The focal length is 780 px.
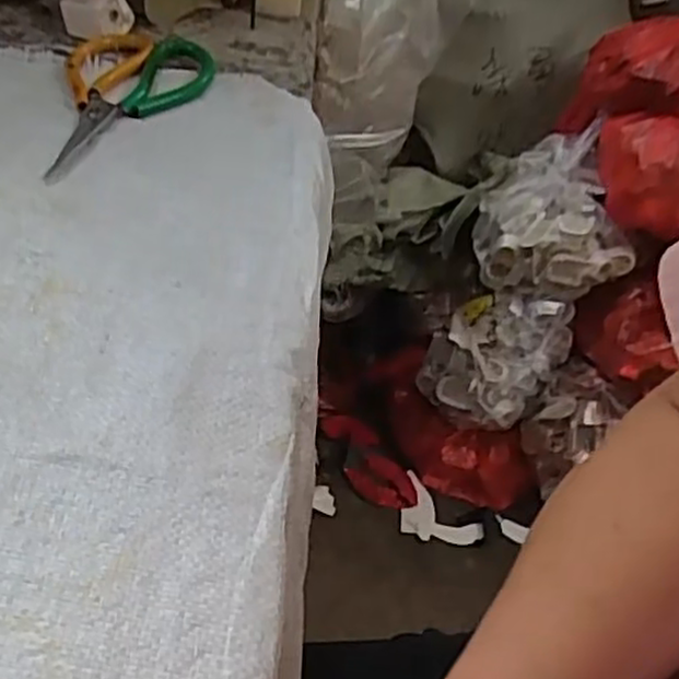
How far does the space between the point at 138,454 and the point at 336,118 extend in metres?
0.843

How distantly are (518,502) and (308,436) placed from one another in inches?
37.49

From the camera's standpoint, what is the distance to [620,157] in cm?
120.2

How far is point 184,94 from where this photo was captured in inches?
22.69

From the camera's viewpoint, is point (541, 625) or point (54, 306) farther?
point (54, 306)

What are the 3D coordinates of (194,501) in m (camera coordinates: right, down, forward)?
(-0.062, 0.069, 0.324)

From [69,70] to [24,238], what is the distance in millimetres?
193

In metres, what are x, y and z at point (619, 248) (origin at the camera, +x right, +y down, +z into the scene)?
(0.379, -0.115, 1.231)

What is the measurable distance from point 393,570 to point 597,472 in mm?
886

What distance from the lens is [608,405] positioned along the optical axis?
120.3cm

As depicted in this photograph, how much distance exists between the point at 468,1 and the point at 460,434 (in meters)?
0.652

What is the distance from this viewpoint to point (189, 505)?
0.322 meters

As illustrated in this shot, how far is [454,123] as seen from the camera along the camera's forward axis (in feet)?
4.478

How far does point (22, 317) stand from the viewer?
39.0 centimetres

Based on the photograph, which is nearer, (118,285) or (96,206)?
(118,285)

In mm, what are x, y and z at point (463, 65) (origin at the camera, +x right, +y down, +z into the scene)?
(177, -414, 1369)

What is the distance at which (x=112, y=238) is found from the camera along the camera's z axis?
447mm

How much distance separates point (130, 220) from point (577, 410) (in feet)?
2.952

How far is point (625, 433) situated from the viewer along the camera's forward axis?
1.074ft

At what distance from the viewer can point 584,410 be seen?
120.0 cm

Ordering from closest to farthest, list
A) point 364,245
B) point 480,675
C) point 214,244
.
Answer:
point 480,675 → point 214,244 → point 364,245

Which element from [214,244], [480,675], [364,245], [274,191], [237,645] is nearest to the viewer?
[480,675]

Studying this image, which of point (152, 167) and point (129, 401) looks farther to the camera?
point (152, 167)
